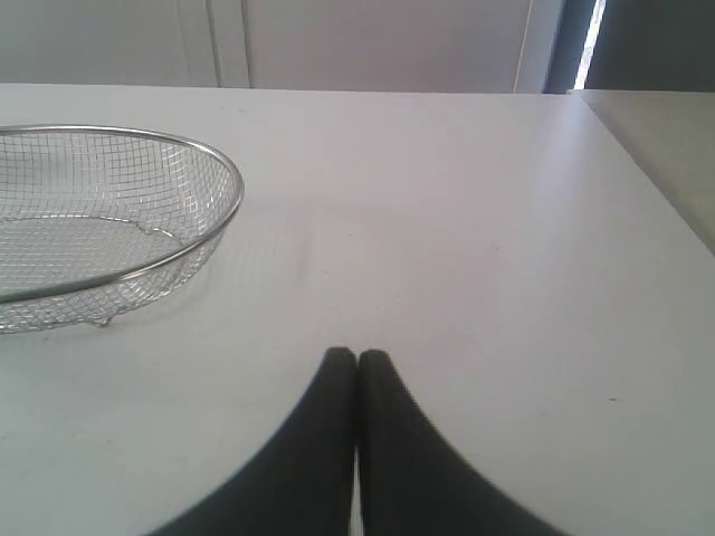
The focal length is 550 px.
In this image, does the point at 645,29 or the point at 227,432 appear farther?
the point at 645,29

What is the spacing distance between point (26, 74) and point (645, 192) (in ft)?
3.068

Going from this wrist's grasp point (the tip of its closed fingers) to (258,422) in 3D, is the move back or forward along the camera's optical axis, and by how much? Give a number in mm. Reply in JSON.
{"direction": "forward", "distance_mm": 173}

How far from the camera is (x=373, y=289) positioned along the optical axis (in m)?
0.385

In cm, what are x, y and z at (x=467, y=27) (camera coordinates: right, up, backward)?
(17.7, 34.8, -88.4)

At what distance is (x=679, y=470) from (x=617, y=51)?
29.46 inches

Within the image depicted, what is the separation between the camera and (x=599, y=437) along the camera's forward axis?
286mm

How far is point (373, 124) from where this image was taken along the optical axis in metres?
0.626

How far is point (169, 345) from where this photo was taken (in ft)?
1.117

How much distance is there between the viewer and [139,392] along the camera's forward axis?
310 millimetres

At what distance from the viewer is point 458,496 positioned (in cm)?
6.4

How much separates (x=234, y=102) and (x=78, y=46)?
0.386 meters

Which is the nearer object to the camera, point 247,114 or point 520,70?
point 247,114

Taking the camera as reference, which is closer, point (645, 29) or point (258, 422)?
point (258, 422)

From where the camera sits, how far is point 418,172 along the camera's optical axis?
20.80 inches

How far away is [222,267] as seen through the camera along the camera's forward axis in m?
0.406

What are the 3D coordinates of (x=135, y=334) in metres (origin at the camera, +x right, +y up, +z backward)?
(-0.139, -0.056, -0.349)

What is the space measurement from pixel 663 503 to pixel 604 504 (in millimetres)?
27

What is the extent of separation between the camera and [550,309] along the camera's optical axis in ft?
1.205

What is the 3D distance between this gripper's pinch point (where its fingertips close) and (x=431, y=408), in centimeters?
19.3

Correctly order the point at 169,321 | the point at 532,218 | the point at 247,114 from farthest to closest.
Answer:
the point at 247,114, the point at 532,218, the point at 169,321

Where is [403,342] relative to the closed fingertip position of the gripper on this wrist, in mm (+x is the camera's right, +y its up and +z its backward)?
(28, -26, -222)

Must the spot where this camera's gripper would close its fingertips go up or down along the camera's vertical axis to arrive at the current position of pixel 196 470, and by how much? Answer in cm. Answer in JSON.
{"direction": "down", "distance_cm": 7.6}

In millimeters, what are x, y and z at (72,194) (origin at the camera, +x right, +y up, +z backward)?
(-239, 43, -467)

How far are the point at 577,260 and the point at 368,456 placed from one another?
37.2 cm

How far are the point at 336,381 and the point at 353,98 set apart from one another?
0.631m

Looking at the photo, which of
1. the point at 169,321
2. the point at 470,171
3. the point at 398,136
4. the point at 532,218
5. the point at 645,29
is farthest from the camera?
the point at 645,29
